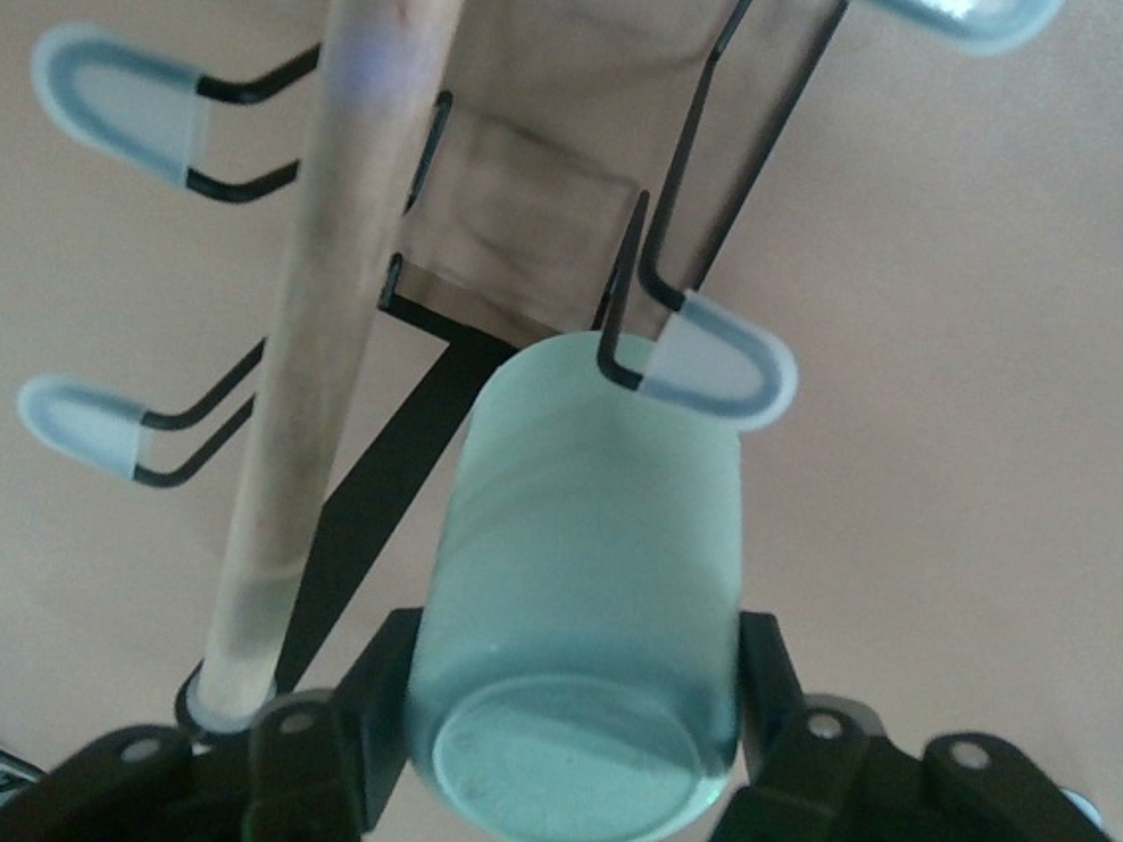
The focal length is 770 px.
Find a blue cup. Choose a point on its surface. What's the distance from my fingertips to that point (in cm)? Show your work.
Where the fingertips would meet: at (588, 648), depth ≈ 16.4 cm
Blue cup: at (569, 714), depth ≈ 12.0 cm
Ahead = object depth - fingertip depth = 12.0 - 16.4 = -4.4 cm
Right of the fingertips ≈ 0.0 cm
Down from the fingertips ≈ -0.6 cm
Distance = sqrt(ahead^2 + right^2 + down^2) = sqrt((-4.4)^2 + 0.0^2 + (-0.6)^2) = 4.4 cm
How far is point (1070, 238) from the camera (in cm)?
25.3
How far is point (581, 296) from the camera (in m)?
0.293
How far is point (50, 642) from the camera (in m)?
0.461
